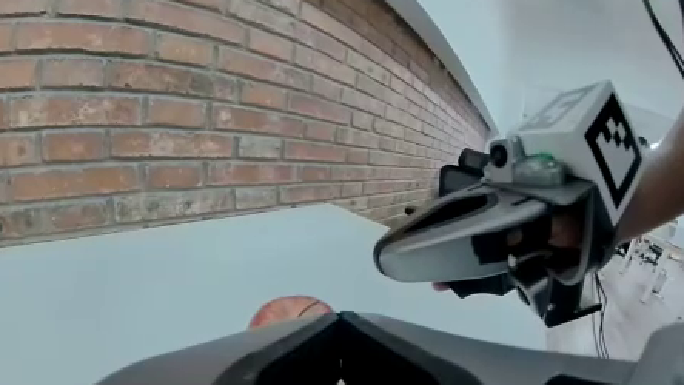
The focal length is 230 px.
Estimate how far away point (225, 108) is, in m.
0.415
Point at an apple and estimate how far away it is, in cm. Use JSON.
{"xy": [288, 311], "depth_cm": 15.9}
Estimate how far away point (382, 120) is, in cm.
82.3
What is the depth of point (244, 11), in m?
0.364
